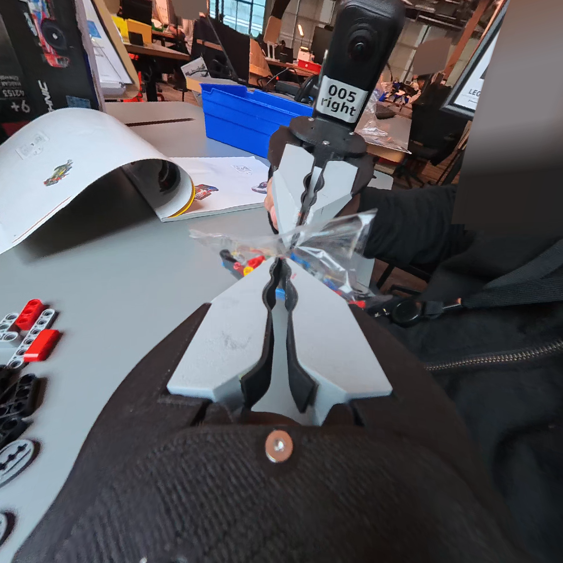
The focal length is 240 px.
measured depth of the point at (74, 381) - 0.152 m
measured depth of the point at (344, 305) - 0.094 m
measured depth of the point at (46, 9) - 0.270 m
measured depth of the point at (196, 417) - 0.059 m
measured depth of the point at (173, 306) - 0.210 m
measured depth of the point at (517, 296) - 0.190 m
